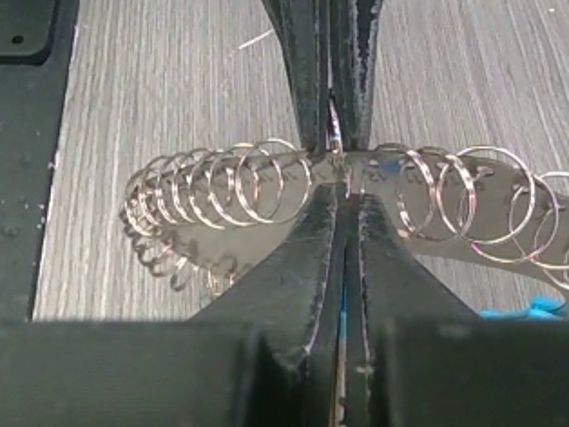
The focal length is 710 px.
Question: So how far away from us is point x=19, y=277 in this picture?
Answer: around 33.3 centimetres

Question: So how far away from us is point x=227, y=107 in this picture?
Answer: around 37.6 centimetres

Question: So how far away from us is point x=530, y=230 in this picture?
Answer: around 15.7 centimetres

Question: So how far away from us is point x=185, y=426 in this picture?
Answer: around 3.3 centimetres

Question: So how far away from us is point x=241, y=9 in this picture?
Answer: around 40.8 centimetres

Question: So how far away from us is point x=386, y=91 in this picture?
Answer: around 38.6 centimetres

